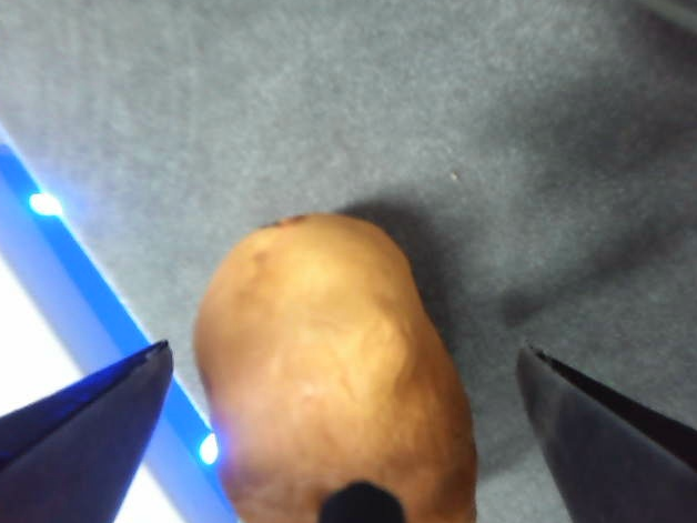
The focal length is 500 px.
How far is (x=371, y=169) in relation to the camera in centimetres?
14.4

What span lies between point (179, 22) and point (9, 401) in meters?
0.14

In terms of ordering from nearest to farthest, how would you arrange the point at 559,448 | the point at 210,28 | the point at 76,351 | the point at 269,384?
the point at 269,384 < the point at 559,448 < the point at 210,28 < the point at 76,351

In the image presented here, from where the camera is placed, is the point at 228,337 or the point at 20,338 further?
the point at 20,338

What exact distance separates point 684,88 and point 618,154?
0.077ft

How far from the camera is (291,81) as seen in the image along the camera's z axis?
0.463 feet

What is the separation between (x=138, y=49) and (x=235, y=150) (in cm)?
3.9

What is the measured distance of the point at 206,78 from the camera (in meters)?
0.14

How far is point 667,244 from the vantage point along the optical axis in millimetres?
140

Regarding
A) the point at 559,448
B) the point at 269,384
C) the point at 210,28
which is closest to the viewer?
the point at 269,384

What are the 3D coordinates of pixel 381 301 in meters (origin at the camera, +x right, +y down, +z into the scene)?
(0.006, 0.008, 0.096)

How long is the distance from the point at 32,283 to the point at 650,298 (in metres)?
0.19

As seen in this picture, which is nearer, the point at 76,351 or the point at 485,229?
the point at 485,229

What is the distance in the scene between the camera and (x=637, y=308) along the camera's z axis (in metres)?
0.14

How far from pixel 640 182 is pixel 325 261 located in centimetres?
9.5

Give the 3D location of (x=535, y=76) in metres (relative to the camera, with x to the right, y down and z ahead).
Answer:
(0.051, -0.050, 0.135)

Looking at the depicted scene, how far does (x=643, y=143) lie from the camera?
0.14 meters

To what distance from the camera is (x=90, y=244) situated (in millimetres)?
156

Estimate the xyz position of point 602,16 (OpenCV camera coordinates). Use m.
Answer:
(0.067, -0.065, 0.131)

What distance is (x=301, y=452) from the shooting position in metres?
0.09

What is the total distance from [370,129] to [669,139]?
0.08m

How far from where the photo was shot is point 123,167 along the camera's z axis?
15.0 centimetres
